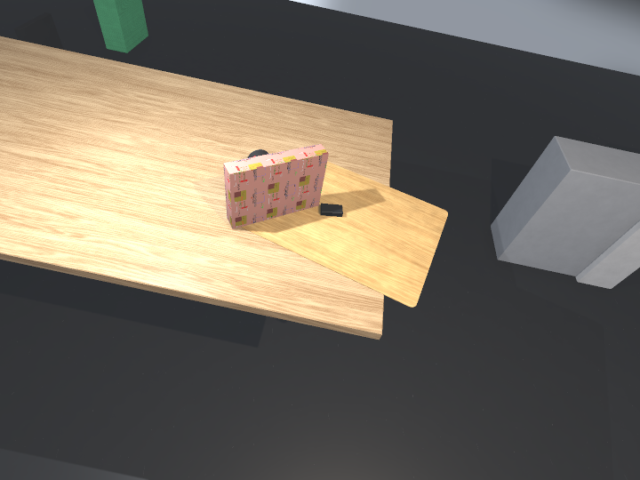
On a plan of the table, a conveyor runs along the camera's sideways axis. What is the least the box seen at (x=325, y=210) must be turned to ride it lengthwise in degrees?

2°

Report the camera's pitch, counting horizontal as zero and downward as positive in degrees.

49°

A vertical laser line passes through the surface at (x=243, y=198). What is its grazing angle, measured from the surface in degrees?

0°

